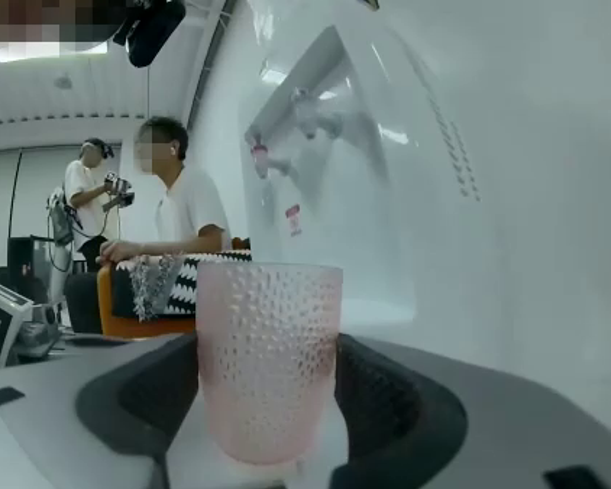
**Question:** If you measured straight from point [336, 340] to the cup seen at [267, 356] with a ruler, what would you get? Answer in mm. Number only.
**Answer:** 36

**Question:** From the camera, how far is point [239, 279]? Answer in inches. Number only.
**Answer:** 3.6

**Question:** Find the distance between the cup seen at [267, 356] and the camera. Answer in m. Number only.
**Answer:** 0.095

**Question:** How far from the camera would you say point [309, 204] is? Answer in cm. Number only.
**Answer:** 26.4

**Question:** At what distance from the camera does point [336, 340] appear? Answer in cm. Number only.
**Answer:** 10.8

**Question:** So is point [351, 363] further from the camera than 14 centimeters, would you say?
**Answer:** No

